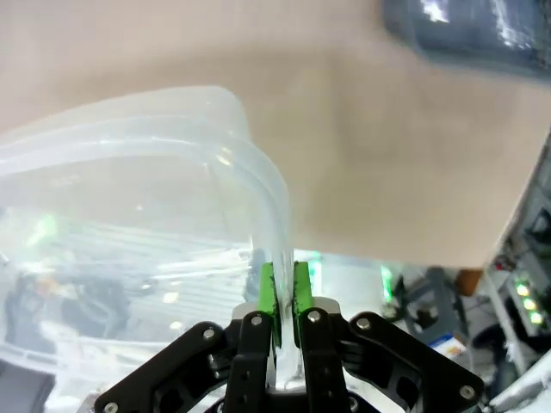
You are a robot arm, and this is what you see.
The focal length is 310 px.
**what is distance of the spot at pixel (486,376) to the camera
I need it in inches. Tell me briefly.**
Roughly 93.1 inches from the viewpoint.

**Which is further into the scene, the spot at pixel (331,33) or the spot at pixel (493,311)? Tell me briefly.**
The spot at pixel (493,311), by depth.

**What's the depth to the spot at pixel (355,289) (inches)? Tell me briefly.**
The spot at pixel (355,289) sits about 21.1 inches away.

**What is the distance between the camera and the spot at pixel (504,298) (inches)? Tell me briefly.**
Depth: 64.2 inches.

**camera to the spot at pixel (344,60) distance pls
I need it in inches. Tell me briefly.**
It's about 11.8 inches away.

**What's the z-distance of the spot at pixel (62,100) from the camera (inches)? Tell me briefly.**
It's roughly 13.6 inches from the lens.

